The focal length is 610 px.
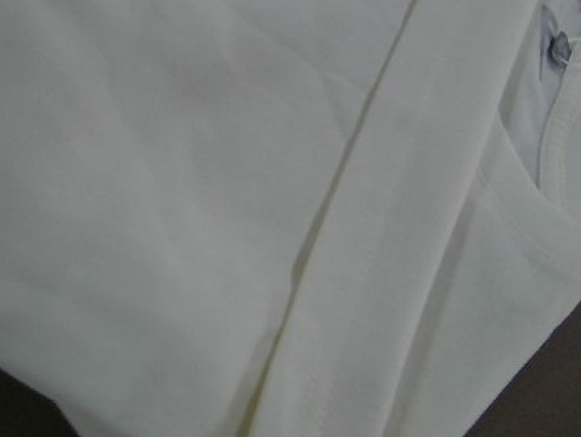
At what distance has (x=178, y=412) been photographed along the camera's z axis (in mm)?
173

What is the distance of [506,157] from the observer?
9.87 inches

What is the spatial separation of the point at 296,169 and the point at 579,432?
0.137 m

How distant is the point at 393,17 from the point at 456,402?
0.152 m

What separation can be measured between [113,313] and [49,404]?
0.033 m

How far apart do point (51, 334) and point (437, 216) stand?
0.137m

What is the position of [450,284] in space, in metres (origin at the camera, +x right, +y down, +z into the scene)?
(0.057, 0.024, 0.224)

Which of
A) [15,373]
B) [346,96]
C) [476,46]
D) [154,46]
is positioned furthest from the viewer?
[476,46]

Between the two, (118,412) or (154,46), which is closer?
(118,412)

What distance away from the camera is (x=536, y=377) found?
0.228 metres

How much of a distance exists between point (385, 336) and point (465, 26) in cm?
14.2

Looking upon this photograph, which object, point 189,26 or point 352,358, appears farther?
point 189,26

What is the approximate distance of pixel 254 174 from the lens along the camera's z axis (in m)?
0.213

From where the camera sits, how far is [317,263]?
0.683 ft

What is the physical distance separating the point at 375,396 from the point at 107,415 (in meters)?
0.082

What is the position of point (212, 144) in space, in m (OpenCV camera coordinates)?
(-0.027, -0.026, 0.210)

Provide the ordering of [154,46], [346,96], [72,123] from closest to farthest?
[72,123]
[154,46]
[346,96]

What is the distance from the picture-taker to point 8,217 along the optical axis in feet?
0.567

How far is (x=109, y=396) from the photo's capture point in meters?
0.168

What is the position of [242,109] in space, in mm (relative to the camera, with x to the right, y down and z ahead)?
(-17, -39, 218)

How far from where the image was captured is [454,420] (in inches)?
8.20

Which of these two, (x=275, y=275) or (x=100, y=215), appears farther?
(x=275, y=275)

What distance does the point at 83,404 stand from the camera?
16.6 centimetres
